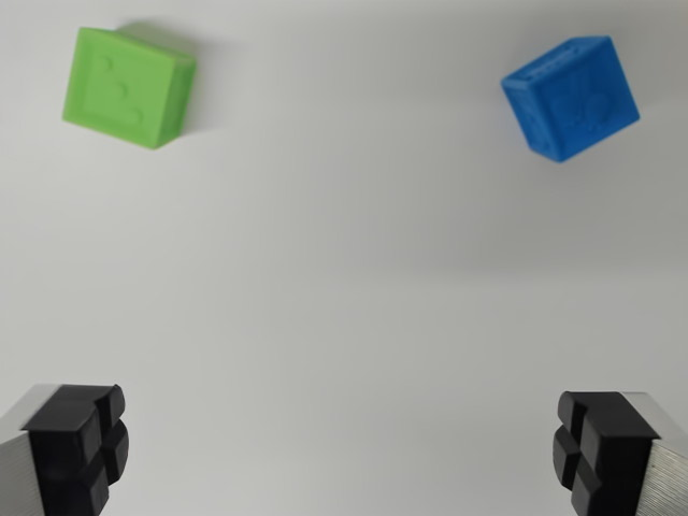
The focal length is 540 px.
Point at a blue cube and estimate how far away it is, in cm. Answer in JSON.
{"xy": [570, 97], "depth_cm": 32.8}
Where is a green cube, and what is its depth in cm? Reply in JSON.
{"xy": [130, 85], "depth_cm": 31.5}
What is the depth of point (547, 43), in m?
0.364
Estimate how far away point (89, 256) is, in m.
0.398
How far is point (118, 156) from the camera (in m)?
0.375
